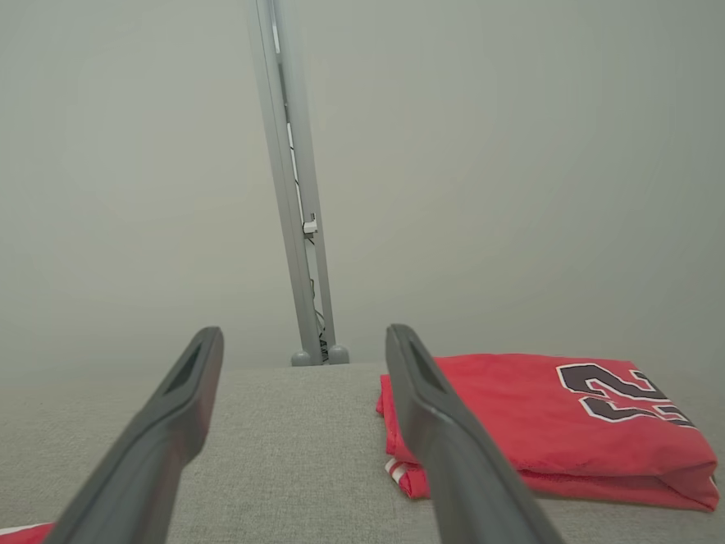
**Tell me the distance from the camera to the spot at pixel (494,372).
[A] 15.0 inches
[B] 7.1 inches**
[A] 15.0 inches

**Work out how far the spot at pixel (3,117) is from the camera's viewpoint.
[A] 44.0 inches
[B] 16.0 inches
[C] 22.4 inches
[D] 31.4 inches**
[C] 22.4 inches

**Which is at less depth: the spot at pixel (283,530) or the spot at pixel (107,177)?
[A] the spot at pixel (107,177)
[B] the spot at pixel (283,530)**
[B] the spot at pixel (283,530)

